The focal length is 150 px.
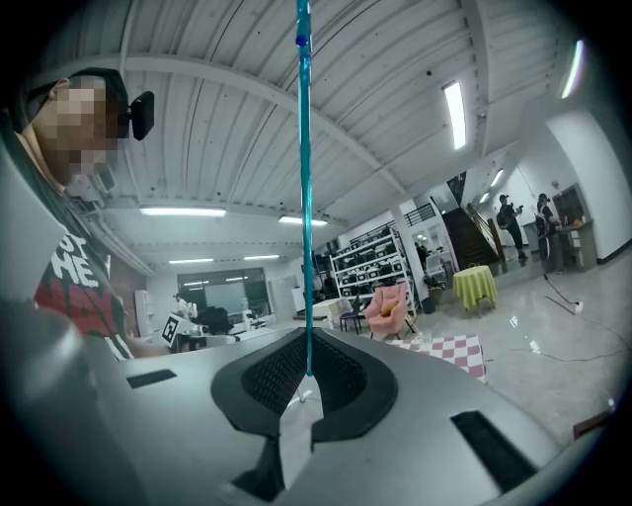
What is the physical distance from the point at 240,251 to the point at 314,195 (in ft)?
9.458

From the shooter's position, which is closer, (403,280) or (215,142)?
(215,142)

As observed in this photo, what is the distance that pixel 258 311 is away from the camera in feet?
16.631

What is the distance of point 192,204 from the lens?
1899mm

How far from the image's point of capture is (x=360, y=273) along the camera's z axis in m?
3.771

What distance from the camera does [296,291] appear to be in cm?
597.1

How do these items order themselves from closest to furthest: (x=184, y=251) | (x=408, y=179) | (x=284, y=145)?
1. (x=284, y=145)
2. (x=408, y=179)
3. (x=184, y=251)

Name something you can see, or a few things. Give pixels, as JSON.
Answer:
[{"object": "star stick", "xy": [304, 197]}]

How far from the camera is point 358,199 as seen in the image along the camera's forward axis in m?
3.313

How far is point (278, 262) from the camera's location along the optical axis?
5.835 meters

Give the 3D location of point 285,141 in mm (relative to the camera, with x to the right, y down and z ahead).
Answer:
(-344, -1340, 1535)

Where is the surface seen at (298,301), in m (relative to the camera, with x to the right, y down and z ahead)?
(-0.642, 1.967, 5.873)

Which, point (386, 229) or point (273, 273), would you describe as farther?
point (273, 273)

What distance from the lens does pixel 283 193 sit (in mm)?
2509

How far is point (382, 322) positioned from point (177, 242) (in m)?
4.635

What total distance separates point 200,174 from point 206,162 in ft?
0.732

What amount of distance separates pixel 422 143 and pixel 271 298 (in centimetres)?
604.7

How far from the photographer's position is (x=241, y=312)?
4.811 meters
